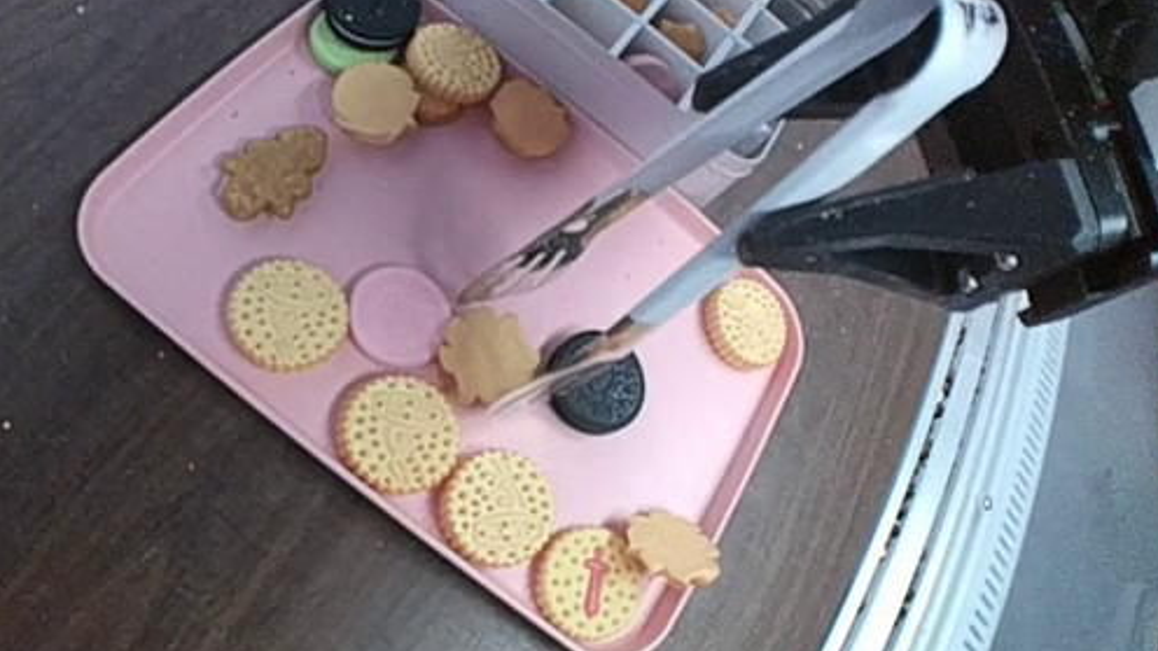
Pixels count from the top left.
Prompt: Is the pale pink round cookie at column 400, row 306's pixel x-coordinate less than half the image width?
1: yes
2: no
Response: 1

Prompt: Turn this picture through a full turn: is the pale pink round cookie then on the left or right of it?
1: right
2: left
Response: 2

